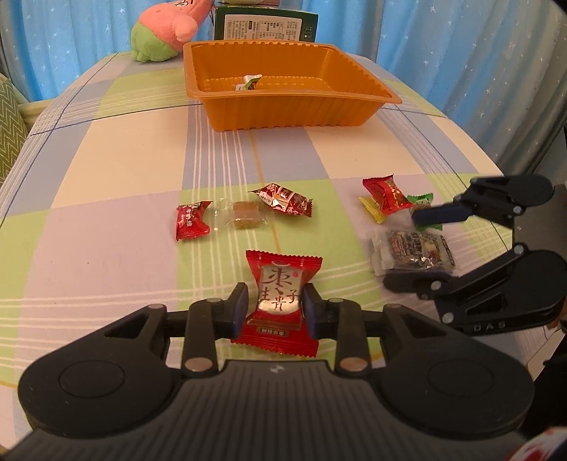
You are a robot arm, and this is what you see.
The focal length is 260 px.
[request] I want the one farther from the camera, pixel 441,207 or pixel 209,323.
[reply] pixel 441,207
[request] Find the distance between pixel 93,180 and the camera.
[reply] 22.5 cm
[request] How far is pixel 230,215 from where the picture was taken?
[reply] 22.1 cm
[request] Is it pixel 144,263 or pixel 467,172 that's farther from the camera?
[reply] pixel 467,172
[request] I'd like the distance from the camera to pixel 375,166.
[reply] 29.6 cm
